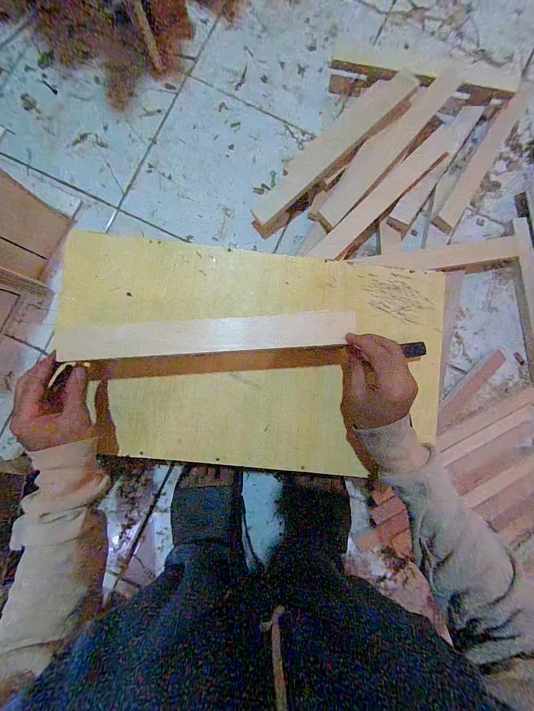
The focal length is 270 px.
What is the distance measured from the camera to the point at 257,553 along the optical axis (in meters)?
0.484

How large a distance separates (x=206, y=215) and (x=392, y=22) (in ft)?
1.808

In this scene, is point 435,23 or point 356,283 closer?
point 356,283

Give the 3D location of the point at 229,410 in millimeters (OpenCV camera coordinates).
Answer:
(-52, 76, 378)

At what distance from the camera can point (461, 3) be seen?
0.560 meters

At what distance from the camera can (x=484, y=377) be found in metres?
0.512

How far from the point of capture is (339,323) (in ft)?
1.064

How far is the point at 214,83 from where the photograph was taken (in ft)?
1.781

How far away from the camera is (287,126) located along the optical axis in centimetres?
54.1

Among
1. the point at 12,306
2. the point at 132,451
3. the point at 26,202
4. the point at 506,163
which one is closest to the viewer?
the point at 132,451

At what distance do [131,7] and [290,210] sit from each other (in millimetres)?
437

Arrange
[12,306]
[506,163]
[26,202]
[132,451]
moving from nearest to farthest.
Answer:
[132,451], [26,202], [12,306], [506,163]

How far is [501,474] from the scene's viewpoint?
50.3cm

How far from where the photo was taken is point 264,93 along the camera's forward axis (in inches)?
21.34

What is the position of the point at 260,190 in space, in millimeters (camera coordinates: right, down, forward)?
(-13, -320, 532)

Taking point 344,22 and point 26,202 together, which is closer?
point 26,202

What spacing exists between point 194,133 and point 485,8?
65.1 centimetres

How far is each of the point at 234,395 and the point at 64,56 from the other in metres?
0.740

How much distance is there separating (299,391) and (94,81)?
70.7cm

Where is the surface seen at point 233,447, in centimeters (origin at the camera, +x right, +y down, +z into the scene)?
(-4.5, 12.5, 37.5)

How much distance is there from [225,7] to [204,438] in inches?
32.64

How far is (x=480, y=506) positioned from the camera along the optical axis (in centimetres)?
49.1

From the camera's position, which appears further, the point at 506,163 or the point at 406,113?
the point at 506,163
